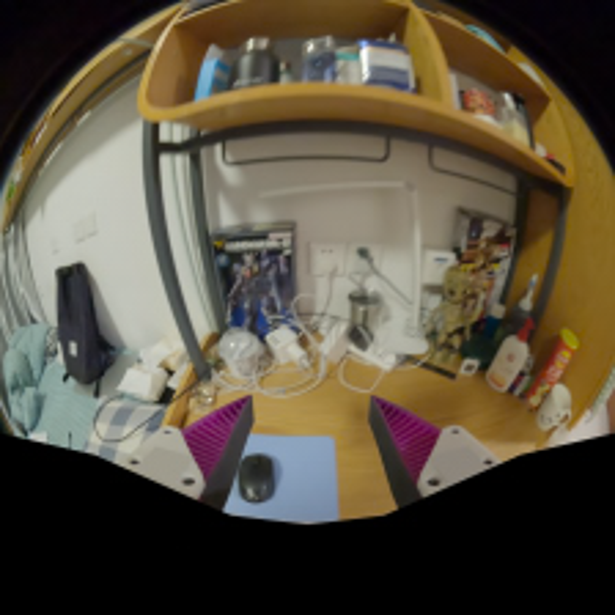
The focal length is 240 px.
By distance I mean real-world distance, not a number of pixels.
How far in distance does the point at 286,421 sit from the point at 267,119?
560 mm

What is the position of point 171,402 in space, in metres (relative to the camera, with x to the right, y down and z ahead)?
(-0.288, 0.201, 0.418)

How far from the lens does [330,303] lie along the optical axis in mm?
665

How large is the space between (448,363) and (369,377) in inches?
8.84

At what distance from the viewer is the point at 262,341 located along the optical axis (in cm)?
62.8

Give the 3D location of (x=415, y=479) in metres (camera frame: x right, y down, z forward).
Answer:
(0.040, 0.065, 0.065)

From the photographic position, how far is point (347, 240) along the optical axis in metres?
0.571

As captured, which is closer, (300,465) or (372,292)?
(300,465)

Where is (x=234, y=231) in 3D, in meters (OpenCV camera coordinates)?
(-0.161, -0.164, 0.495)

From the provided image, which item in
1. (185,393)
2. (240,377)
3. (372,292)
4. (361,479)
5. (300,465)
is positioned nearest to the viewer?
(361,479)

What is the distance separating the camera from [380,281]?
626 millimetres

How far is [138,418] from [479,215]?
1003 mm

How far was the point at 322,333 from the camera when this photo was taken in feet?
2.143

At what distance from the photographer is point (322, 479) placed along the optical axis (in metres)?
0.331

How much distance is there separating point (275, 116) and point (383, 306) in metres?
0.550

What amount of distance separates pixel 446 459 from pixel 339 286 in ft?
1.893

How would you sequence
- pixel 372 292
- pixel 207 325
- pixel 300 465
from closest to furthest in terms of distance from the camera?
pixel 300 465 < pixel 372 292 < pixel 207 325

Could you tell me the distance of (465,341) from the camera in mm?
549

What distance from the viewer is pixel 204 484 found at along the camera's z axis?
0.063 m

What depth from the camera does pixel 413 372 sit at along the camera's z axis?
0.531 m

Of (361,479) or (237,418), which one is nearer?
(237,418)

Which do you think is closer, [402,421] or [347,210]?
[402,421]

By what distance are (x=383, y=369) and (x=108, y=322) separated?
3.448 feet
